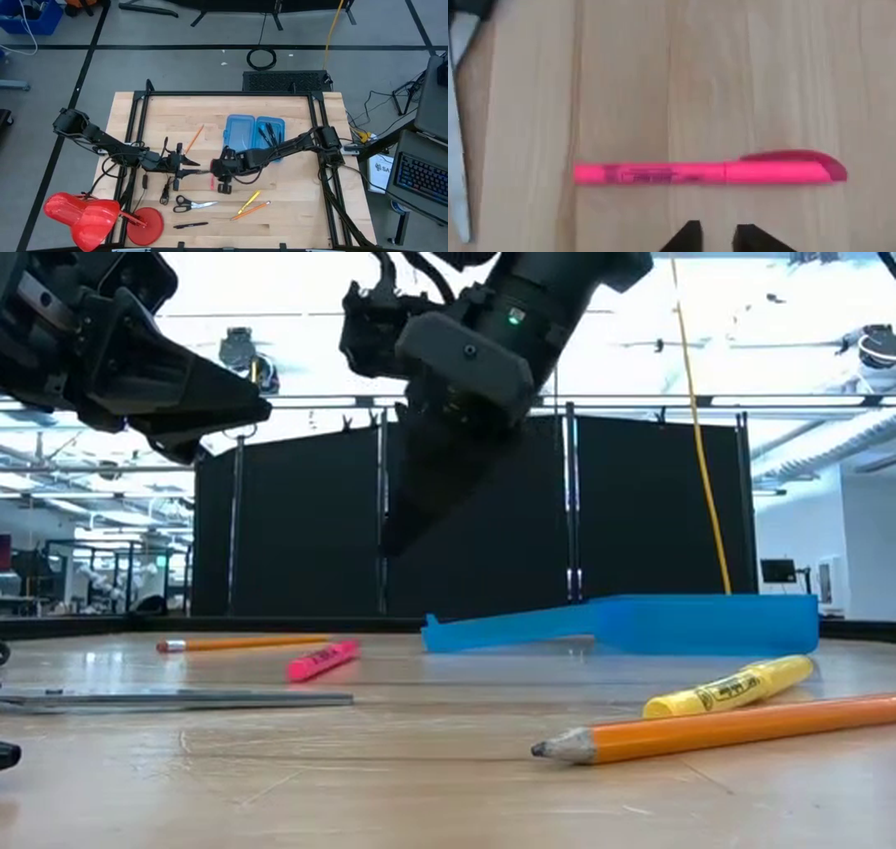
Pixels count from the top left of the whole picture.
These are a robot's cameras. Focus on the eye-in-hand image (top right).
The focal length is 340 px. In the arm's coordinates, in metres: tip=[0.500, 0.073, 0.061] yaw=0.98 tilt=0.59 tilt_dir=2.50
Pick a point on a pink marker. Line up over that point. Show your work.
Pink marker: pixel (708, 172)
Spot straight below the gripper: (701, 238)
Error right in the image ≈ 0.004 m
Error up in the image ≈ 0.034 m
Image right, in the arm's axes = (cos(yaw), sin(yaw)) = (cos(0.98), sin(0.98)) = (0.557, 0.830)
Image up, in the arm's axes = (-sin(yaw), cos(yaw)) = (-0.830, 0.557)
Move = error right × image right + error up × image up = 0.004 × (0.557, 0.830) + 0.034 × (-0.830, 0.557) = (-0.026, 0.022) m
Target = tip + move = (0.500, 0.073) + (-0.026, 0.022) = (0.474, 0.095) m
Length of the move = √((-0.026)² + 0.022²) = 0.034 m
Lined up before the move (within 0.02 m)? 0.034 ≥ 0.02, so no
